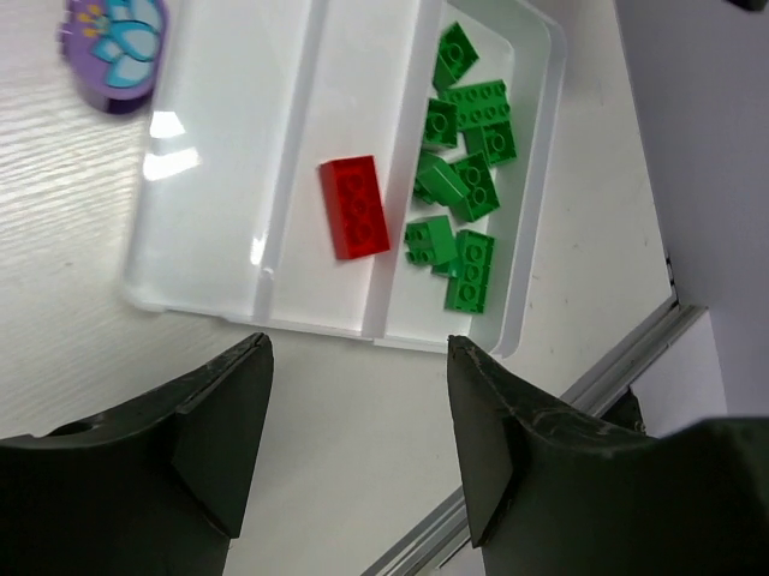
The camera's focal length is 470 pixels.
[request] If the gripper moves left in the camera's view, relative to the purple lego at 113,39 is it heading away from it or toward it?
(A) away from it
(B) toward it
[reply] B
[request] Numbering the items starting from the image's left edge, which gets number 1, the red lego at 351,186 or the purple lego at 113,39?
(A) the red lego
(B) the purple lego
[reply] B
